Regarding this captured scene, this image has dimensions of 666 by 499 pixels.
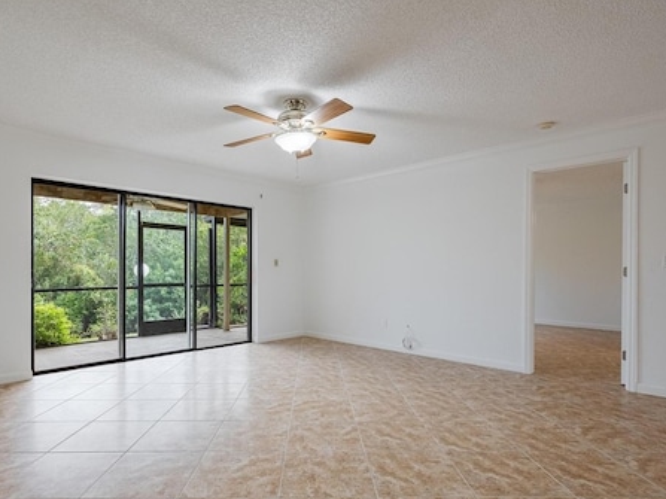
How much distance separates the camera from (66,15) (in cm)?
218

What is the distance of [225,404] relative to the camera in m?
3.29

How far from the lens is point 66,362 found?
462cm

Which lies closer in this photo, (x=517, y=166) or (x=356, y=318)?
(x=517, y=166)

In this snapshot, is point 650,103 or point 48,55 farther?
point 650,103

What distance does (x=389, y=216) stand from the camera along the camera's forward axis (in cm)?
575

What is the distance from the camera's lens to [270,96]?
3.17m

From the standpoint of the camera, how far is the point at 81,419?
293 cm

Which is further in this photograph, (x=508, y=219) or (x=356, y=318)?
(x=356, y=318)

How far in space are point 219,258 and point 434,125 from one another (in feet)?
13.2

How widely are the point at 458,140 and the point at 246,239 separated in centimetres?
346

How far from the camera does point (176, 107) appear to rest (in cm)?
341

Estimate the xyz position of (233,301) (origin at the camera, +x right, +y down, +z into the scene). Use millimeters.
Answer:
(-1665, 874, 6434)

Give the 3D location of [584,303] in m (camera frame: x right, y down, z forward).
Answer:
(4.96, 1.08, 7.96)

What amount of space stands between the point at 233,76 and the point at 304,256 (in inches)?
164

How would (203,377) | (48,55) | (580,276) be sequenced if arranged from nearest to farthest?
(48,55)
(203,377)
(580,276)

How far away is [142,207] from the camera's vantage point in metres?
5.08

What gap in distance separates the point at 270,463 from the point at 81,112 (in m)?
3.35

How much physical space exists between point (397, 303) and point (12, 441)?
4387mm

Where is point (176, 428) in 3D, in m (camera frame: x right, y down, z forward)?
(-1.15, 1.31, 2.79)

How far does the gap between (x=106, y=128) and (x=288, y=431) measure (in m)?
3.37

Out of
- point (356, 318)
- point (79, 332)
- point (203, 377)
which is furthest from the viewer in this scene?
point (356, 318)

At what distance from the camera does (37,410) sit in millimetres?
3090
